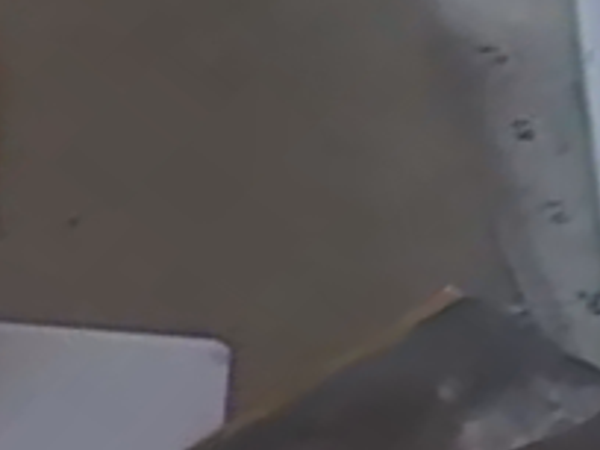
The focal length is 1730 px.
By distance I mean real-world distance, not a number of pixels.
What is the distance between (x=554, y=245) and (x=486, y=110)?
41mm

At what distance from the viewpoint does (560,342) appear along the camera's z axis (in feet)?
1.089

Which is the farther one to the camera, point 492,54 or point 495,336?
point 492,54

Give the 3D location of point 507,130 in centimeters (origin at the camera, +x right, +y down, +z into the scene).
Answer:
(4.4, -2.0, 37.7)

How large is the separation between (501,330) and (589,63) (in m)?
0.077

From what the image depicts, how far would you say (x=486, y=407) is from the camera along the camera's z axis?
0.310 metres

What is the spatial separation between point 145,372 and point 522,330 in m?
0.072

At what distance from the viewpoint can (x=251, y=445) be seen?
0.308m

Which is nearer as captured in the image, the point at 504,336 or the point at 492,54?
the point at 504,336

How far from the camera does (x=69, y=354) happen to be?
0.323 meters

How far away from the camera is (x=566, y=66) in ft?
1.302

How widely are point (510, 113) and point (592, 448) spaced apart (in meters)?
0.093

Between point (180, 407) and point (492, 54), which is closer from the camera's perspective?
point (180, 407)

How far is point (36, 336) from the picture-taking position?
324 millimetres

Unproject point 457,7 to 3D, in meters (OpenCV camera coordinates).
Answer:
(0.036, -0.051, 0.414)

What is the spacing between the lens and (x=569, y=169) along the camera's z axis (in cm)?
36.8

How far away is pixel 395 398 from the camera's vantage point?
31.5 cm

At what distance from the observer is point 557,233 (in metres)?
0.354

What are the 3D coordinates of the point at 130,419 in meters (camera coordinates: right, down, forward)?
(-0.031, 0.035, 0.314)

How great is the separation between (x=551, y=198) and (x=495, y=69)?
41 millimetres

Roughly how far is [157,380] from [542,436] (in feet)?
0.228
